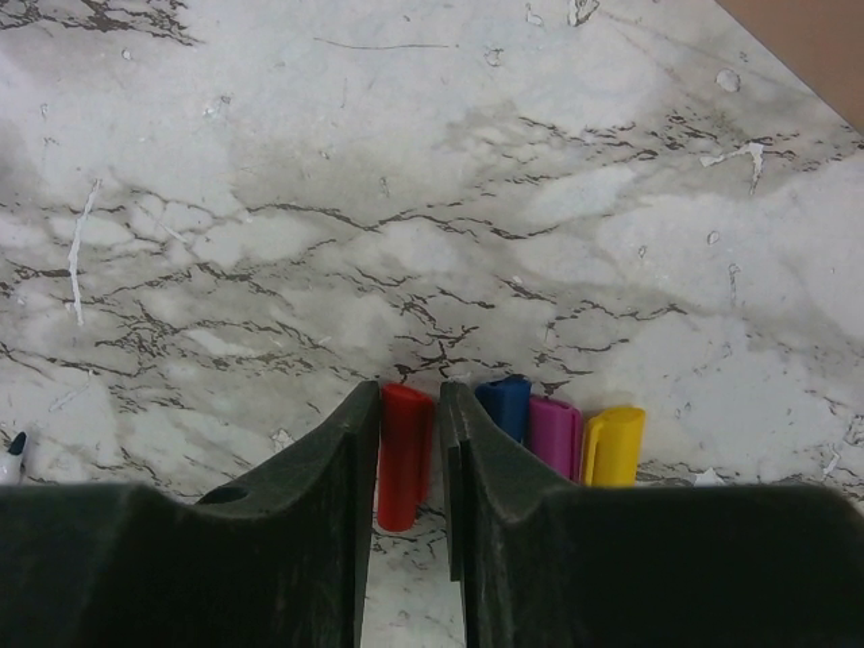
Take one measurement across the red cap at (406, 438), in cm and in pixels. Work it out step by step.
True size ≈ 4.2 cm
Endpoints: (403, 531), (408, 388)
Size in the image = sqrt((408 - 403)^2 + (531 - 388)^2) = 143 px
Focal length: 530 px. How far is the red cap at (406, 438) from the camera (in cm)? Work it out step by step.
Depth = focal length * true size / size in the image = 530 * 4.2 / 143 = 15.6 cm
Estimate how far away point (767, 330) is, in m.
0.14
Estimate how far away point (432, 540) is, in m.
0.16
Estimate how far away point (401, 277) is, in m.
0.15
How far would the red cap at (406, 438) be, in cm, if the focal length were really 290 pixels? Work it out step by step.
Depth = focal length * true size / size in the image = 290 * 4.2 / 143 = 8.5 cm
